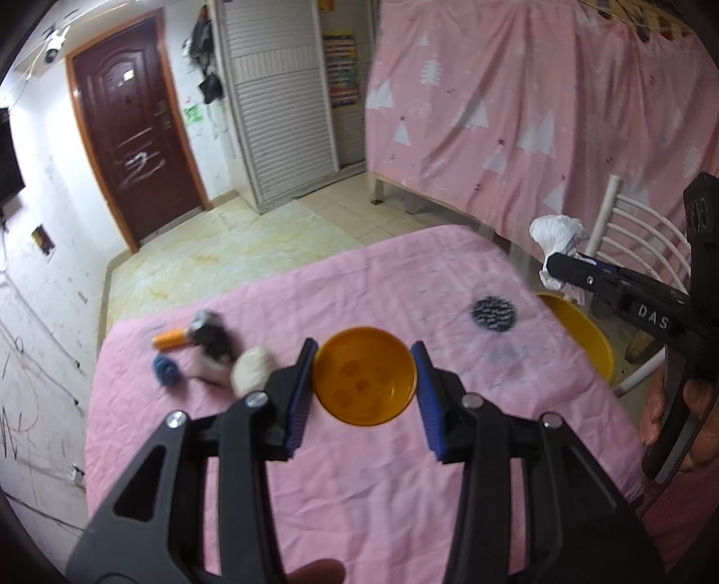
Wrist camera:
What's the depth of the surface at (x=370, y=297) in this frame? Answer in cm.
About 30.3 cm from the camera.
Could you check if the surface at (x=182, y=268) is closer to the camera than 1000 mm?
No
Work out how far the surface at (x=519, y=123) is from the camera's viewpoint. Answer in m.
Looks like 0.958 m.
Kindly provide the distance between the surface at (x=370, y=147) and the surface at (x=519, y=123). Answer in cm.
Looks like 97.7 cm.
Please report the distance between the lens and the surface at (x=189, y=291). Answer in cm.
Its depth is about 146.0 cm.
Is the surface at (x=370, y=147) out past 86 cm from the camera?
Yes
